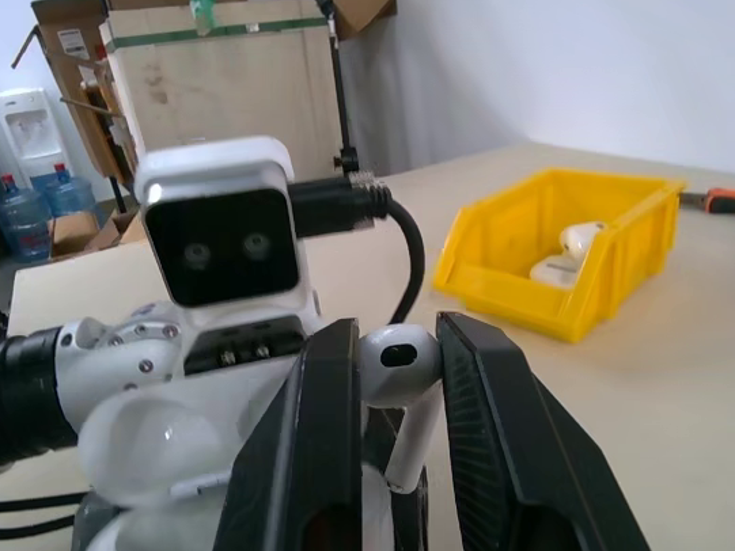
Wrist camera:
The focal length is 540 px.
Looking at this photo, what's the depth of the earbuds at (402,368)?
Somewhere near 3.7 in.
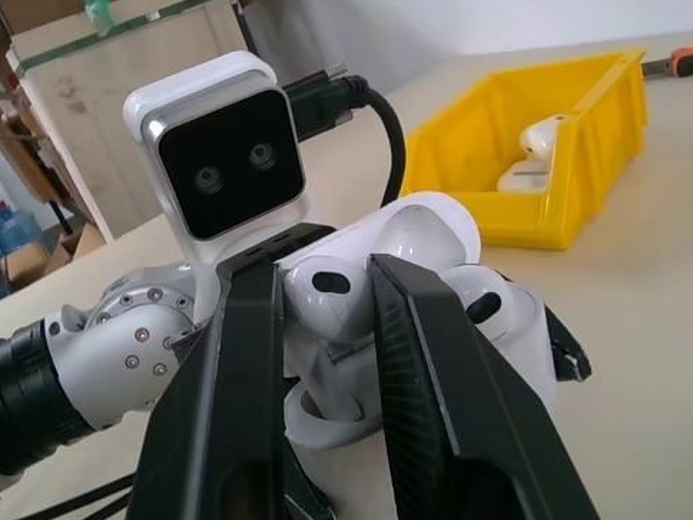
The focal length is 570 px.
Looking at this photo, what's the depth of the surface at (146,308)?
Somewhere near 9.1 in.
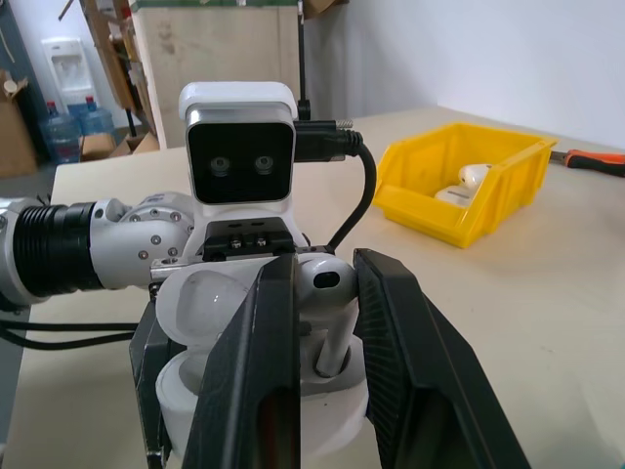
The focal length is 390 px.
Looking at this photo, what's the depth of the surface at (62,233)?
Somewhere near 8.5 in.
